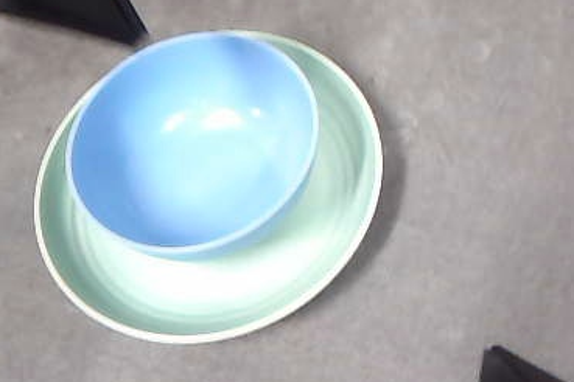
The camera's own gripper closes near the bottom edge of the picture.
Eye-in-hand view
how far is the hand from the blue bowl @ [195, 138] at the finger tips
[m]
~0.319 meters

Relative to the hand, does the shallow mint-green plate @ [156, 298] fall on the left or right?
left

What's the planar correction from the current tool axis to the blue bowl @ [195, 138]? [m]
0.017 meters to the left; 0.048 meters down

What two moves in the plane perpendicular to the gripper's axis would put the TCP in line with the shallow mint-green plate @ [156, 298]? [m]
0.037 meters to the left; 0.119 meters down

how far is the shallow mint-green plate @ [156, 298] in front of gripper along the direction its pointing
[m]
~0.241 meters

